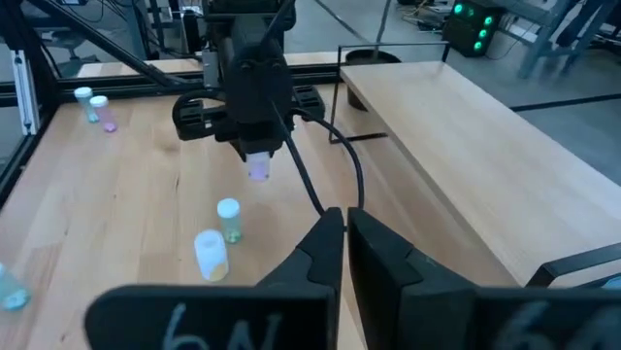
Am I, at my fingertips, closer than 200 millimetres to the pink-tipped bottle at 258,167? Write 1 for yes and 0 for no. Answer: 0
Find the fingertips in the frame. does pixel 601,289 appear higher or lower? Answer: lower
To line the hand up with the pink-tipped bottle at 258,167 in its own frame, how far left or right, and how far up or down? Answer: 88 millimetres to the left, 95 millimetres down
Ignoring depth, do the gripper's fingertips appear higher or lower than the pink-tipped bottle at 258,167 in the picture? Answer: lower
